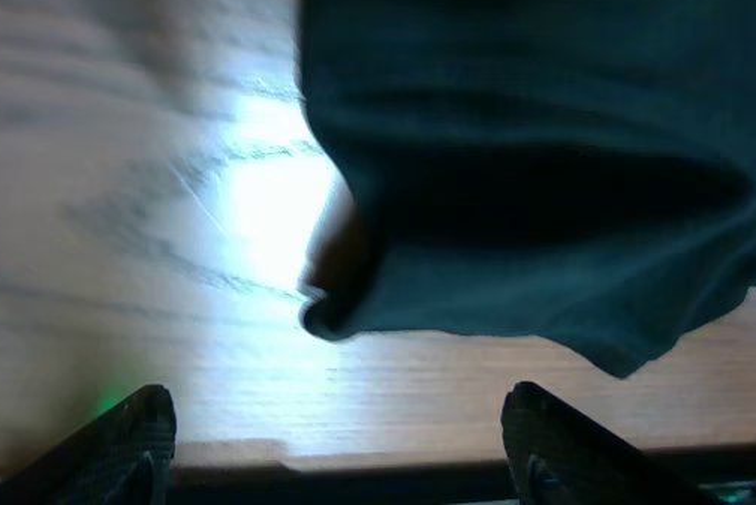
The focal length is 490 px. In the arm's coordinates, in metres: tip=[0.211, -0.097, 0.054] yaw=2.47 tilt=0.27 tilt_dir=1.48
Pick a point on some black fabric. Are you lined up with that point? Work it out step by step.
Black fabric: pixel (562, 114)
Going straight down, the gripper lands at: (305, 205)
Error right in the image ~ 0.076 m
Error up in the image ~ 0.026 m
Image right, in the arm's axes = (cos(yaw), sin(yaw)) = (cos(2.47), sin(2.47)) = (-0.783, 0.622)
Image up, in the arm's axes = (-sin(yaw), cos(yaw)) = (-0.622, -0.783)
Move = error right * image right + error up * image up = 0.076 * (-0.783, 0.622) + 0.026 * (-0.622, -0.783) = (-0.076, 0.027) m
Target = tip + move = (0.211, -0.097) + (-0.076, 0.027) = (0.135, -0.070) m
Distance to move = sqrt((-0.076)**2 + 0.027**2) = 0.081 m
Lined up (within 0.02 m)? 0.081 >= 0.02, so no
